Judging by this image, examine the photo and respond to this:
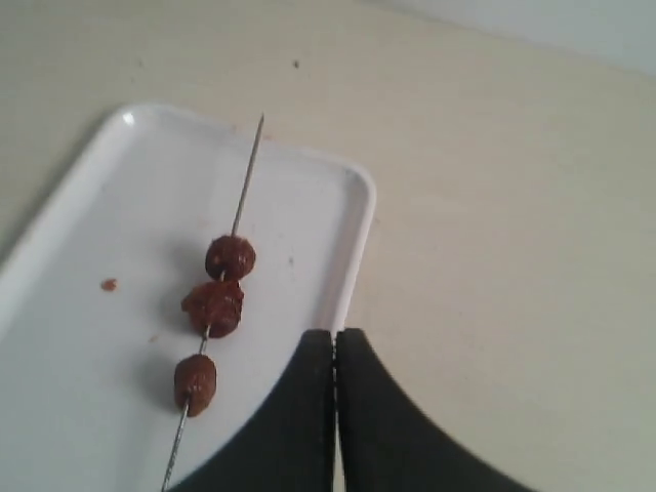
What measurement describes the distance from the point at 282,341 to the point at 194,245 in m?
0.085

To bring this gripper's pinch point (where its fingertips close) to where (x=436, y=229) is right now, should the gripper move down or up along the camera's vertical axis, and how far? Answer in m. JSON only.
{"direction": "up", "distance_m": 0.031}

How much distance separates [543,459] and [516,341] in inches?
2.63

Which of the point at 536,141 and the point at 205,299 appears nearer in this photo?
the point at 205,299

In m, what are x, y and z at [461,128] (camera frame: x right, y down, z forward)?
(0.111, -0.080, 0.416)

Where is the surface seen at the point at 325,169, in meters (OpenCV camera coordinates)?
(-0.001, -0.041, 0.366)

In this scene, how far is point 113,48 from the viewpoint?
0.412 metres

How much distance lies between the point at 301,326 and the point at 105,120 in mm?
212

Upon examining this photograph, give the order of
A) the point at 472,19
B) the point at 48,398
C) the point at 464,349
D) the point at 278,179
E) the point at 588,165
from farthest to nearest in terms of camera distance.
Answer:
1. the point at 472,19
2. the point at 588,165
3. the point at 278,179
4. the point at 464,349
5. the point at 48,398

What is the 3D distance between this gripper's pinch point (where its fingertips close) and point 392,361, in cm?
18.9

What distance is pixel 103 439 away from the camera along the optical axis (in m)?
0.258

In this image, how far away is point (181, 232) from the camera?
32.7 cm

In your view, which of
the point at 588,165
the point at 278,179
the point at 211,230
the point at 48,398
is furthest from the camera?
the point at 588,165

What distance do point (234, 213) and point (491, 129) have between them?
226 mm

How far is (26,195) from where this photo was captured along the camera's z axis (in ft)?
1.081

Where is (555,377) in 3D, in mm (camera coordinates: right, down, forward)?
(137, 91, 306)

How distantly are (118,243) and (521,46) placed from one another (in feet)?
1.320

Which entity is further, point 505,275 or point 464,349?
point 505,275

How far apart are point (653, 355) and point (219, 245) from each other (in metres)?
0.279

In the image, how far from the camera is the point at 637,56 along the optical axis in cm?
46.7

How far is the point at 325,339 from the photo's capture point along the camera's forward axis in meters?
0.109

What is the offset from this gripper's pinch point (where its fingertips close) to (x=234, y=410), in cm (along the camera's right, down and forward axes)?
(-5.1, 6.5, 15.2)

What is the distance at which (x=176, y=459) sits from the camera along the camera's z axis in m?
0.257

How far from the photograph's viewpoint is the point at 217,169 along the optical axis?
35.7 centimetres

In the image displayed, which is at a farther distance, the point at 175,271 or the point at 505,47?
the point at 505,47

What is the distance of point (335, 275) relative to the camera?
0.321 meters

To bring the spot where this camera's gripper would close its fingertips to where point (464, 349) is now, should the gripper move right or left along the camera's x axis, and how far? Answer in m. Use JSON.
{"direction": "right", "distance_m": 0.083}
